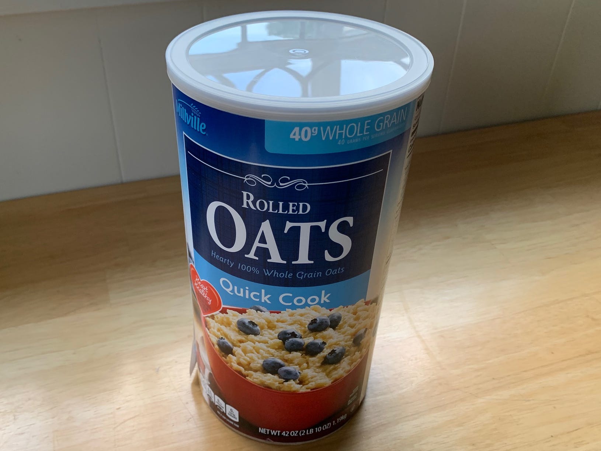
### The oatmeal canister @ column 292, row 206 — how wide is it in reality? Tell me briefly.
Edge to edge, the oatmeal canister @ column 292, row 206 spans 11.8 cm.

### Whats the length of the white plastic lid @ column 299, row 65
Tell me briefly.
The maximum extent of the white plastic lid @ column 299, row 65 is roughly 14.2 cm.

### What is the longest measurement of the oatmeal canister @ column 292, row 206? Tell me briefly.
The length of the oatmeal canister @ column 292, row 206 is about 23.5 cm.

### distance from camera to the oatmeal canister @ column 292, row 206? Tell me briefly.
The oatmeal canister @ column 292, row 206 appears at a camera distance of 41.7 cm.

